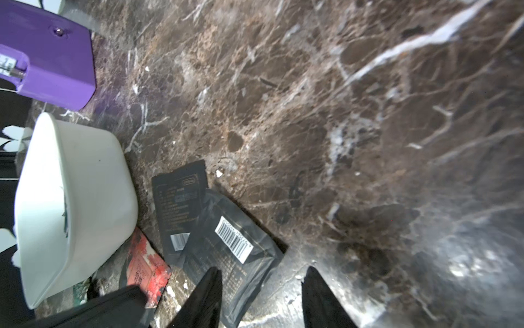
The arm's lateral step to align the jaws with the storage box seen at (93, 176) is 17.2 cm left.
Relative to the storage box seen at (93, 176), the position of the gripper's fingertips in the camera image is lower.
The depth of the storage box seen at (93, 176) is 18.9 cm.
